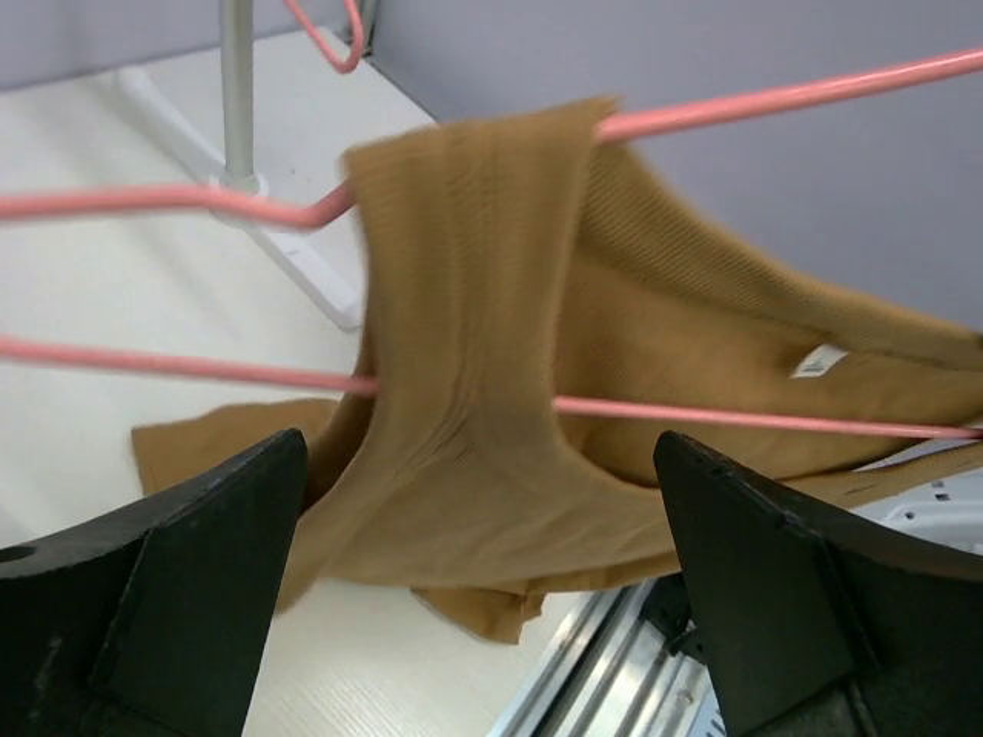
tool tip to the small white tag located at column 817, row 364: 111 mm.
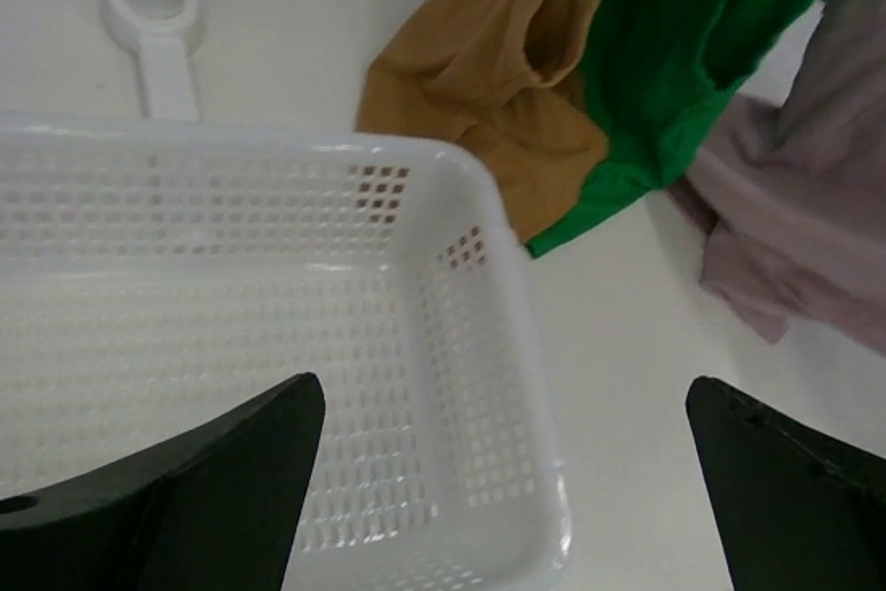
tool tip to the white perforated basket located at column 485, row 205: 248 mm.
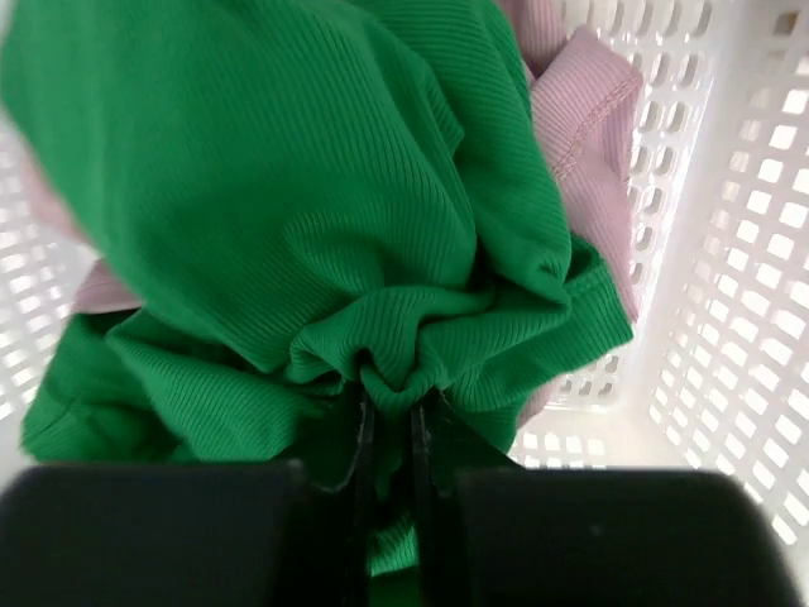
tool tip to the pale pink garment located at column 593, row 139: 87 mm.
